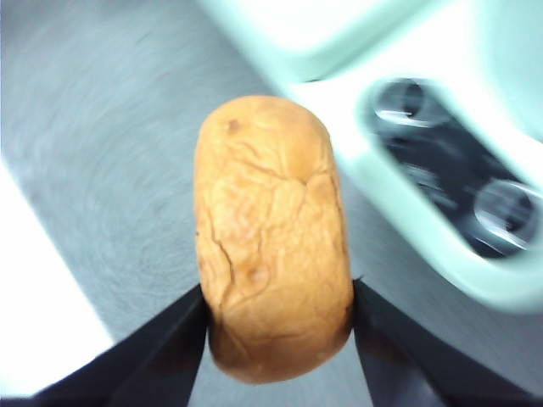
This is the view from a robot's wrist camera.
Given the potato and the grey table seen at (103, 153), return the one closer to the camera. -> It's the potato.
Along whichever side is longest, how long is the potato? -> Best guess, 3.1 inches.
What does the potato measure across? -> Maybe 1.6 inches.
